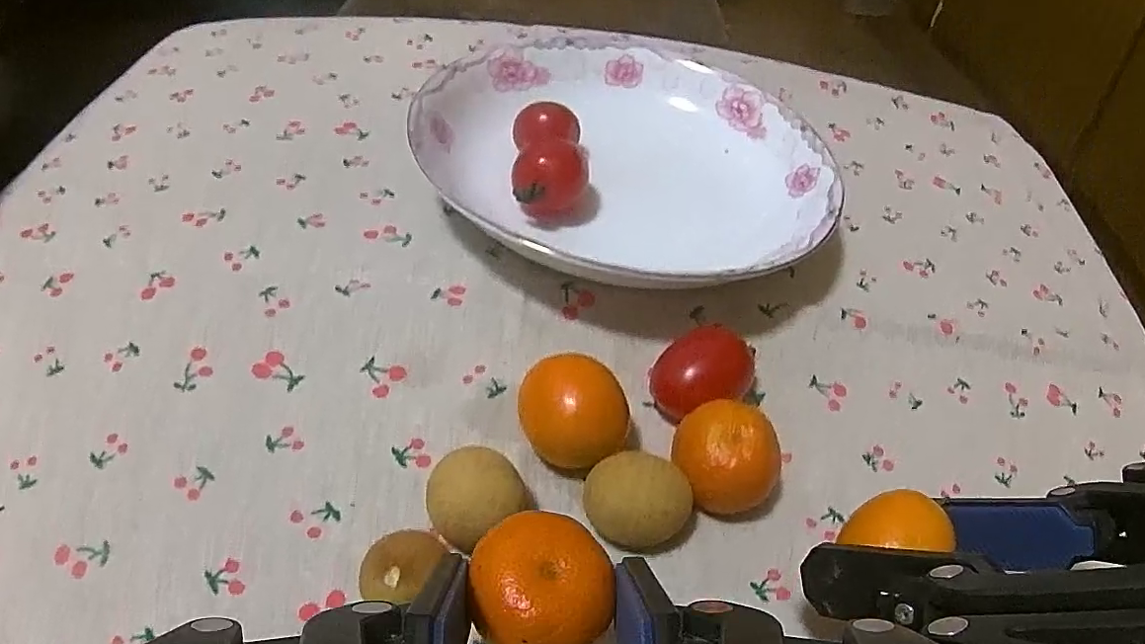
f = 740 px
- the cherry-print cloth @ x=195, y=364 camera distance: 23.8 centimetres
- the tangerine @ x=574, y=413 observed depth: 21.4 centimetres
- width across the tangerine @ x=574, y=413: 3.2 centimetres
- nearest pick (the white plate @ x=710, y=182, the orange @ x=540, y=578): The orange
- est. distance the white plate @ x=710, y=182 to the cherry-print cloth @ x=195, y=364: 23.6 centimetres
